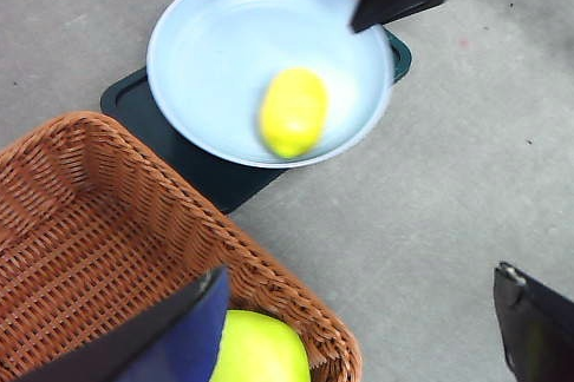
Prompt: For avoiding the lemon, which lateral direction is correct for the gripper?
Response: Right.

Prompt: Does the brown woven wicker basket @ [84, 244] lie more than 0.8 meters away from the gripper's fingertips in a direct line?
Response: No.

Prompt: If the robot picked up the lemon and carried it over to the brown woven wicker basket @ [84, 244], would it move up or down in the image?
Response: Down.

